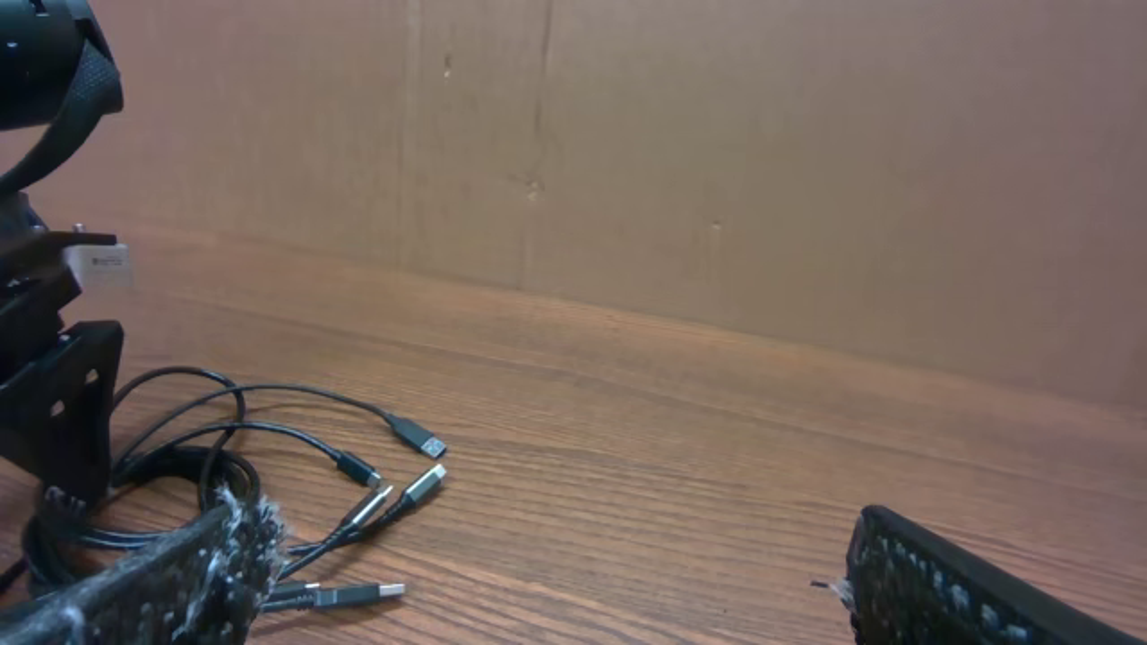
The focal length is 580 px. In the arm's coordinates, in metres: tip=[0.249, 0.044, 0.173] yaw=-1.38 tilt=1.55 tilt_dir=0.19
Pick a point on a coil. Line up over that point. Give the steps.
Coil: pixel (146, 484)
Going straight down, the gripper lands: below the picture
Gap right in the picture ≈ -0.227 m
Gap up in the picture ≈ 0.187 m
Picture right, in the arm's axes = (cos(yaw), sin(yaw)) = (cos(-1.38), sin(-1.38)) = (0.190, -0.982)
Picture up, in the arm's axes = (-sin(yaw), cos(yaw)) = (0.982, 0.190)
Move = gap right × picture right + gap up × picture up = -0.227 × (0.190, -0.982) + 0.187 × (0.982, 0.190) = (0.141, 0.258) m
Goal = tip + move = (0.249, 0.044) + (0.141, 0.258) = (0.390, 0.302) m
Distance to move = √(0.141² + 0.258²) = 0.294 m
Lined up before moving (within 0.02 m)? 0.294 ≥ 0.02, so no
